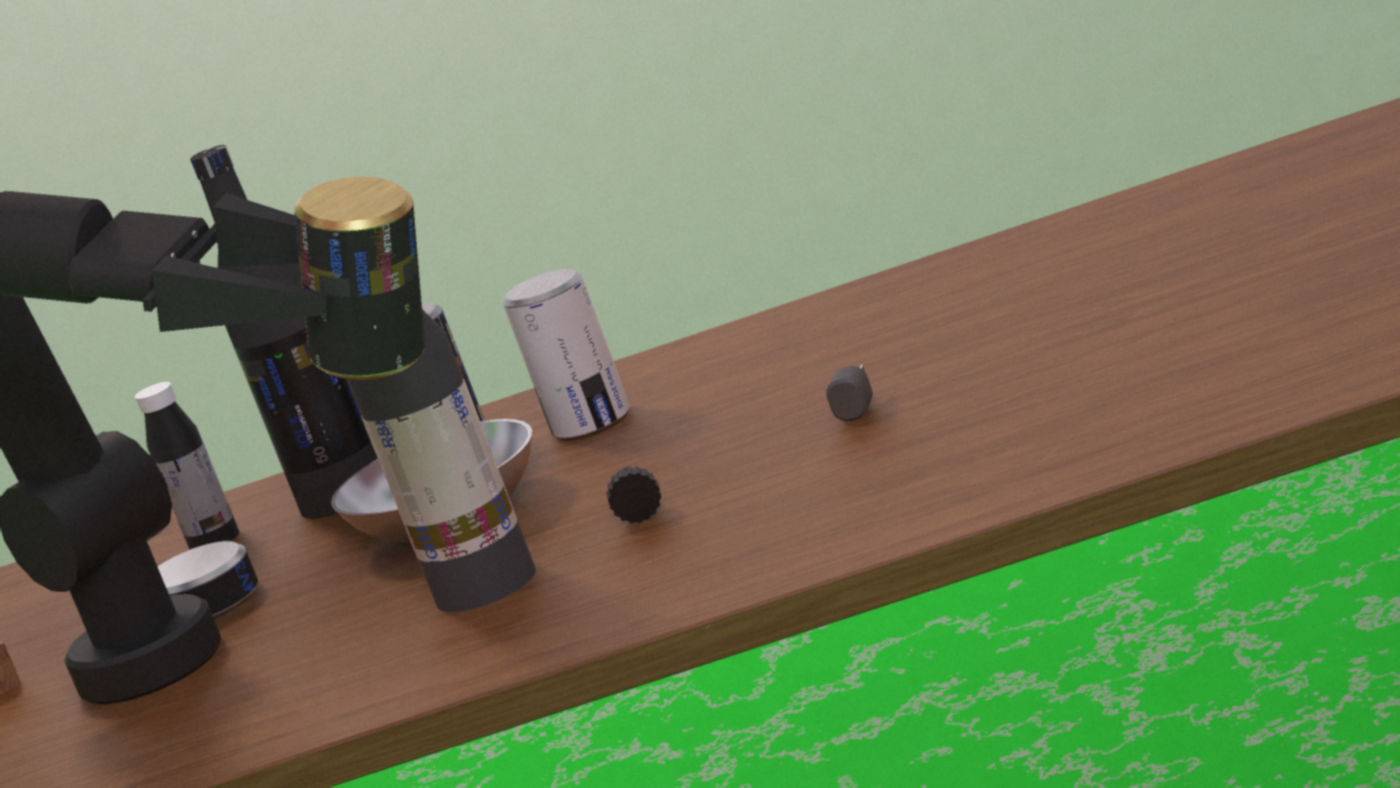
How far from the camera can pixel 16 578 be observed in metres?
2.95

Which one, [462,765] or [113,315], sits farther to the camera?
[113,315]

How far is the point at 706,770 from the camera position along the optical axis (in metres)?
4.04

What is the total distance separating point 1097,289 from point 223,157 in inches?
26.84

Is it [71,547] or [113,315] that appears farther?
[113,315]

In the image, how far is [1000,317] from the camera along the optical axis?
271.4 cm

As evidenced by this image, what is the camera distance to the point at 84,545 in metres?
2.53

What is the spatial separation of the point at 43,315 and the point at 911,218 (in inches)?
49.39

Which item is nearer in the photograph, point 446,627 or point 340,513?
point 446,627

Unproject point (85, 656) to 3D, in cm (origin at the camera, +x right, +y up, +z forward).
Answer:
(-44.6, -19.1, 258.0)

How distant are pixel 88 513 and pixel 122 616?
86 millimetres

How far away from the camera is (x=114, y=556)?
2.56 m

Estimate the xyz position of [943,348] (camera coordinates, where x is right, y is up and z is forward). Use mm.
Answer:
(184, 34, 2691)

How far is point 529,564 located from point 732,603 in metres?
0.23

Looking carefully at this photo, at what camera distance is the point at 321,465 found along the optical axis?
9.198ft

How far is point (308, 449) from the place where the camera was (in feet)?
9.19

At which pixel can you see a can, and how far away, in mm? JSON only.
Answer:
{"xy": [361, 276], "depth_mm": 2200}

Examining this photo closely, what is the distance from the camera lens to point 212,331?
504.2cm
